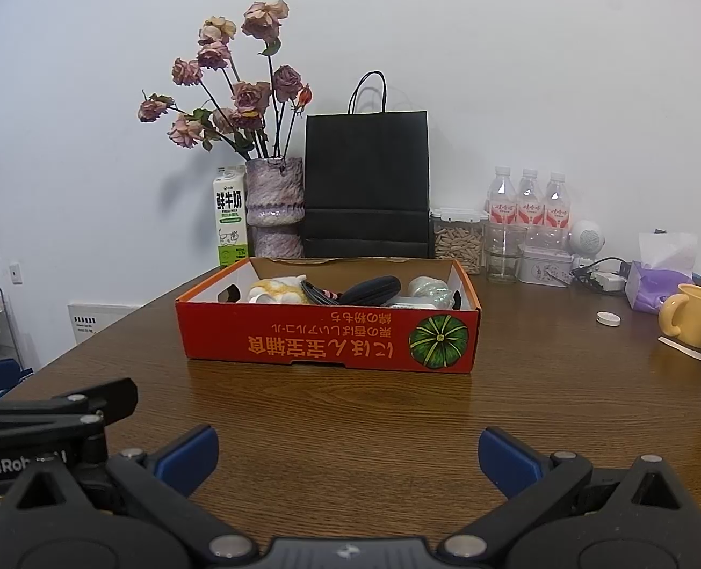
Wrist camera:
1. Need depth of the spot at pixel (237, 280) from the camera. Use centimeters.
57.3 cm.
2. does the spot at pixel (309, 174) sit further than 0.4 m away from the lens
Yes.
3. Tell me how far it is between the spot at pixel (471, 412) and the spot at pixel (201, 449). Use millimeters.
279 mm.
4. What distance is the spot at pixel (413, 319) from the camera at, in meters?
0.384 m.
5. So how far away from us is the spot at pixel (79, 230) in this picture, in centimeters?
112.3 cm.
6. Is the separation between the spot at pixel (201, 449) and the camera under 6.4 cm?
No.
